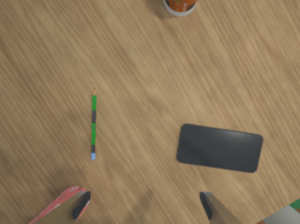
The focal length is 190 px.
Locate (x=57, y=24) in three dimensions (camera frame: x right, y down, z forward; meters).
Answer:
(-0.164, -0.156, 0.370)

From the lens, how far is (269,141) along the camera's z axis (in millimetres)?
359

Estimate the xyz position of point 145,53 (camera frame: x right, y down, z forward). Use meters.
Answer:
(-0.008, -0.107, 0.364)

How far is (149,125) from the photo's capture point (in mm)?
369

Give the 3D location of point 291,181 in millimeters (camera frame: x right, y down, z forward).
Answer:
(286, 141, 360)

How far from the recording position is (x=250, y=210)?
0.366 m

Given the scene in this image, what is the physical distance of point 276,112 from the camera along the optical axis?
0.357 meters

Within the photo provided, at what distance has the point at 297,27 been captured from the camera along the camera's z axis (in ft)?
1.149

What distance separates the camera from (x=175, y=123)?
36.6 centimetres

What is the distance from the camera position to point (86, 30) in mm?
368

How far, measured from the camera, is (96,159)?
37.6 cm

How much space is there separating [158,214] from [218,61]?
0.321 meters

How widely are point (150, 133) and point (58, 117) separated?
17.7 cm

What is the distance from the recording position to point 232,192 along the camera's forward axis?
366 mm
